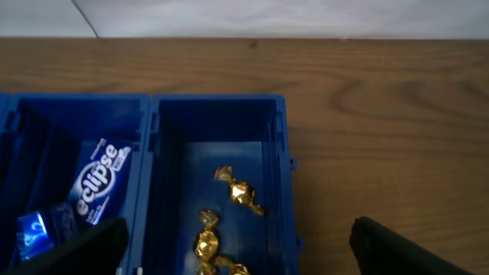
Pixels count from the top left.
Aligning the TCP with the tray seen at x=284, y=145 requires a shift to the right.
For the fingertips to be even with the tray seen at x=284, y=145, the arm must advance 77 mm.
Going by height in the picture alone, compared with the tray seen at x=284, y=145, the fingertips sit lower.
